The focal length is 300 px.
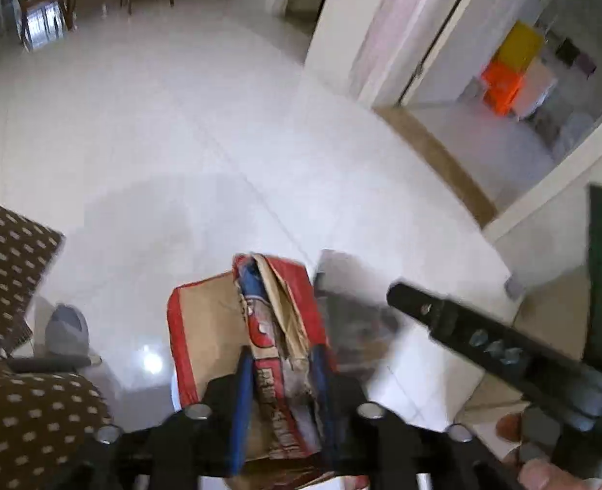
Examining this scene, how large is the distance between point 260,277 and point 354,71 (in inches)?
63.19

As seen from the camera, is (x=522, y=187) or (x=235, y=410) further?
(x=522, y=187)

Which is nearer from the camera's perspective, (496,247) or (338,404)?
(338,404)

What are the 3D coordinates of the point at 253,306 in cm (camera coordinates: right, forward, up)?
(-1.8, 11.2, -2.4)

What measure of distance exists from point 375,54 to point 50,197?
1.542 m

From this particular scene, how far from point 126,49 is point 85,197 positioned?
121.2 centimetres

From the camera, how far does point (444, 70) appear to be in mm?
1537

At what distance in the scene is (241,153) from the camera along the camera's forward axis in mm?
1014

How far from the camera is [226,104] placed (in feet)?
3.774

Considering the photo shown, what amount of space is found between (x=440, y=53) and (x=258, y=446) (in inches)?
75.75

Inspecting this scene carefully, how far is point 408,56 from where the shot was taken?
1280mm

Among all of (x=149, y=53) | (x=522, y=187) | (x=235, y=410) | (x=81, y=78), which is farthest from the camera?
(x=522, y=187)

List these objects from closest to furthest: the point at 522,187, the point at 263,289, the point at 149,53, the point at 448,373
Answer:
the point at 263,289 < the point at 448,373 < the point at 149,53 < the point at 522,187

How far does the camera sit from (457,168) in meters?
1.455

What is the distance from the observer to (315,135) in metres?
1.188

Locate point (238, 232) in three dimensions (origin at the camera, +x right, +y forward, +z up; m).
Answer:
(-0.178, 0.846, 0.037)

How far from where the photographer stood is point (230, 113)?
112.4cm

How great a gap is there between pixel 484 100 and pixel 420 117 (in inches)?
67.40

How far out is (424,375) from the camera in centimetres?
80.3

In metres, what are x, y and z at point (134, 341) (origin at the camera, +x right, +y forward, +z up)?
(-0.399, 0.611, -0.224)

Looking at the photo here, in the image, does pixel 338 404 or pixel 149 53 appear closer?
pixel 338 404

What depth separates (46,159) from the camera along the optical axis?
2.565 ft

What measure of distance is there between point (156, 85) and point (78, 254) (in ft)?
2.954
